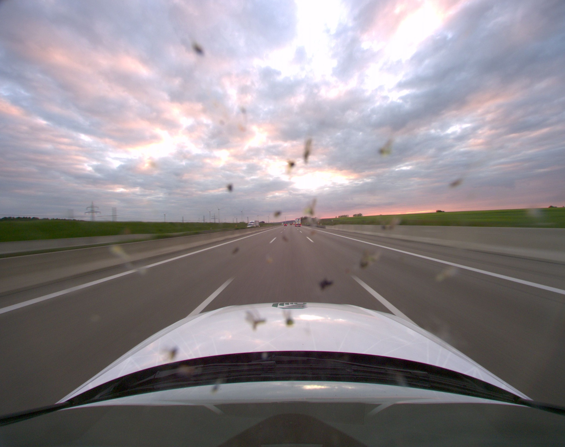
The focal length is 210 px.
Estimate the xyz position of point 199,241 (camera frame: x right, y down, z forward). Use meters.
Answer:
(-6.21, 1.38, 15.14)

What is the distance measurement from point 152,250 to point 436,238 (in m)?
16.3

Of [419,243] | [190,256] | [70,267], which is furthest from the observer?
[419,243]

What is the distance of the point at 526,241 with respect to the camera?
8.33 m

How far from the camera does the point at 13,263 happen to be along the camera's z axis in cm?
507

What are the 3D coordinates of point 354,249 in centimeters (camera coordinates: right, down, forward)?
(379, 146, 1167)

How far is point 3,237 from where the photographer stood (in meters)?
21.2

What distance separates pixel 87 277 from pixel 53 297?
6.10ft

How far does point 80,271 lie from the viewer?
646 centimetres

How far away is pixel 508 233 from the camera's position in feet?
29.7

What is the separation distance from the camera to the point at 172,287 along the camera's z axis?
5.02m

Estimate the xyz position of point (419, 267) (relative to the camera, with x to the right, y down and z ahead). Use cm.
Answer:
(421, 142, 668)

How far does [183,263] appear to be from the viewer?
326 inches

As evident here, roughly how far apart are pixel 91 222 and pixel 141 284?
128 feet

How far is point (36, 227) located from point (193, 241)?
2598cm

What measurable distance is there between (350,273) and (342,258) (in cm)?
254

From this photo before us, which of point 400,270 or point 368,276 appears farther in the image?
point 400,270

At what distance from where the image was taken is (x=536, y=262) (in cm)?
728

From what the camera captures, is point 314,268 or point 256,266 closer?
point 314,268

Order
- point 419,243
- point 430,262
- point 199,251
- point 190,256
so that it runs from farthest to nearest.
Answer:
1. point 419,243
2. point 199,251
3. point 190,256
4. point 430,262

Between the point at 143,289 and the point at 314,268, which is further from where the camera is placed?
the point at 314,268

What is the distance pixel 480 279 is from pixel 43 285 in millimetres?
10939

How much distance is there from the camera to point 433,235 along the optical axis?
1382cm
